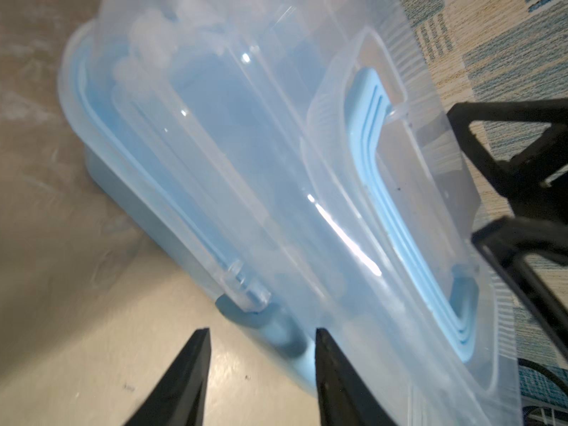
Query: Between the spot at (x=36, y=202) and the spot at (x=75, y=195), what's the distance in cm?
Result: 1.6 cm
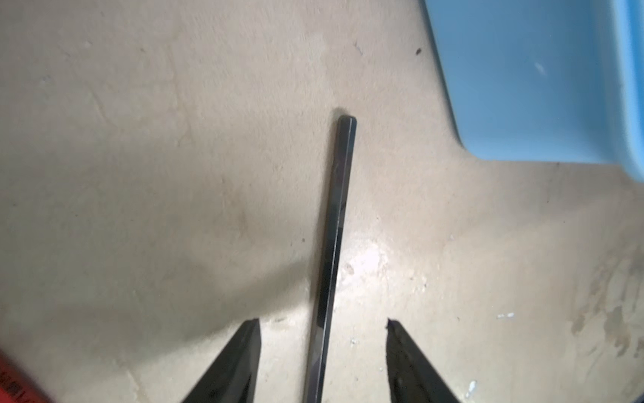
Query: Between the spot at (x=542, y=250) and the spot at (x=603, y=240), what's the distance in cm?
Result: 6.5 cm
